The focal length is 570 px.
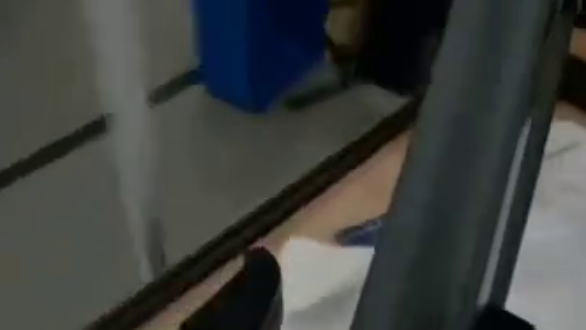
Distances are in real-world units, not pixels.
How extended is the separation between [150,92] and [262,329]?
188.1 centimetres

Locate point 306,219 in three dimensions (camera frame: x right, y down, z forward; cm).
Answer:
(1.2, 5.3, 54.9)

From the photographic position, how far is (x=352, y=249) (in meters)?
0.524

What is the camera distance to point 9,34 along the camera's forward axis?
2048 millimetres

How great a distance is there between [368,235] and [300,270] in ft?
0.250

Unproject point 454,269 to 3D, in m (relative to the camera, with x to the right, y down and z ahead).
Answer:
(0.019, 0.012, 0.068)

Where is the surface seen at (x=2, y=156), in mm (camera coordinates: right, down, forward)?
(-838, -25, 1623)

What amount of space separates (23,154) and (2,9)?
849 mm

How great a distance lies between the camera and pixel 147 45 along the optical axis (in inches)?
81.43

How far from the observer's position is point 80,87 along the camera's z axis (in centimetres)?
186.6

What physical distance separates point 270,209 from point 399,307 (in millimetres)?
480

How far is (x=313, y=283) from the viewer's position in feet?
1.638

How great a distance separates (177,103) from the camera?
6.070 ft

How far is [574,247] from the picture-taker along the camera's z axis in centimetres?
49.3

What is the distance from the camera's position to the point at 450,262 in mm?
68

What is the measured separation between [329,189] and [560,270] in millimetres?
222

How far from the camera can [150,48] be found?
205.2 cm

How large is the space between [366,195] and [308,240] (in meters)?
0.088
